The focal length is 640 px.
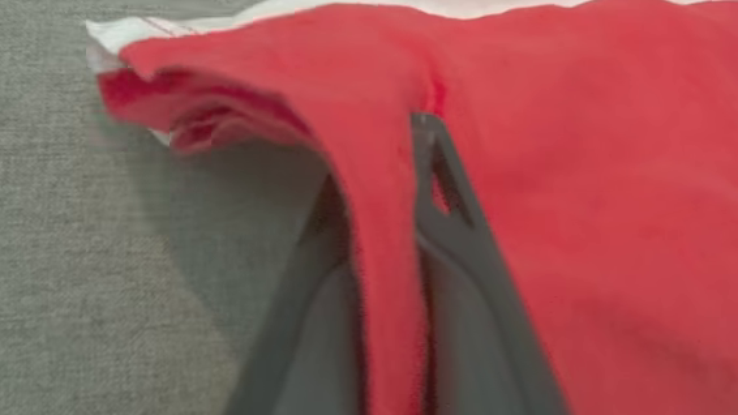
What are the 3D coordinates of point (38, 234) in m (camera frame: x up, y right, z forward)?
(-0.006, -0.078, 0.153)

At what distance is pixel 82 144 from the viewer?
16.3cm

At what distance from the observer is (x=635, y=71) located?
194mm

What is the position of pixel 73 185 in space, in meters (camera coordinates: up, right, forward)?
(0.006, -0.073, 0.158)

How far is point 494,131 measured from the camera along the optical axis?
6.50 inches

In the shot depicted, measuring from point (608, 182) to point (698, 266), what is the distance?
0.030 metres

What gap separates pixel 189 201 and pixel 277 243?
0.081 ft

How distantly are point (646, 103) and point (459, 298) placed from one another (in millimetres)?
143

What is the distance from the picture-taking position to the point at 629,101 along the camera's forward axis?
0.187m

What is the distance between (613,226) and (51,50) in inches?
6.22

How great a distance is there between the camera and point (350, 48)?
13.5 centimetres

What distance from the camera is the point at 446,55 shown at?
0.170m

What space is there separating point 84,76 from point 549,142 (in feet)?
0.421

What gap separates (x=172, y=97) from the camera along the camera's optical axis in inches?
5.62

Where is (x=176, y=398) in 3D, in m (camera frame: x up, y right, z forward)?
(-0.041, -0.043, 0.149)

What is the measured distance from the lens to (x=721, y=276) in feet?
0.544

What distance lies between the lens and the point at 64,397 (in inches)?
5.63
